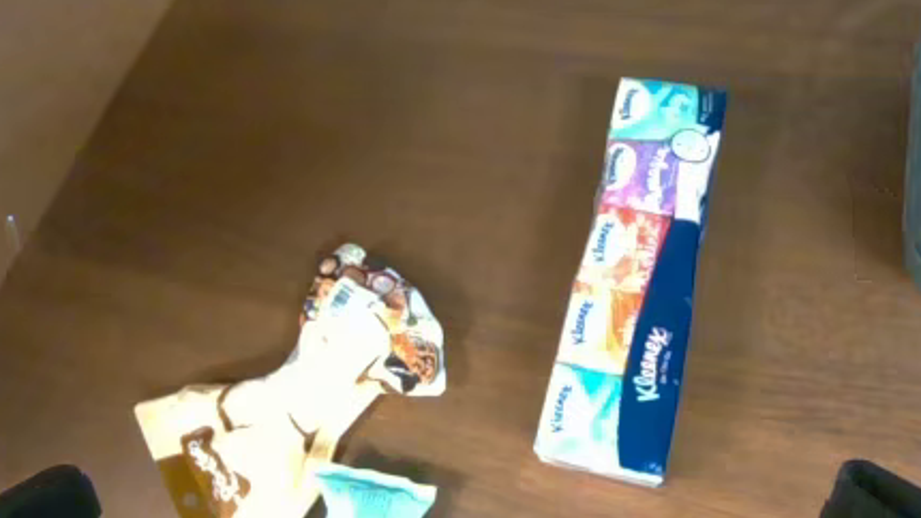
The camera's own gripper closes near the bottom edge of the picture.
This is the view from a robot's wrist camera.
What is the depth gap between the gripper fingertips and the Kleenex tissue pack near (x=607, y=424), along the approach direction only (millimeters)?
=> About 241 millimeters
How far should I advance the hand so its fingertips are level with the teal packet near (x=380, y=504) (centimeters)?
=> About 24.8 centimeters
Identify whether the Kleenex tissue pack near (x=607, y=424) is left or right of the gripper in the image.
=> Right
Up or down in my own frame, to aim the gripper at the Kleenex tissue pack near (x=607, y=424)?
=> Down
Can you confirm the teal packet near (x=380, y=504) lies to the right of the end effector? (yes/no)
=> No
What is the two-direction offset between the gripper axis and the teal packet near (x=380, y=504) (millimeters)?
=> Left: 67 millimeters, down: 253 millimeters
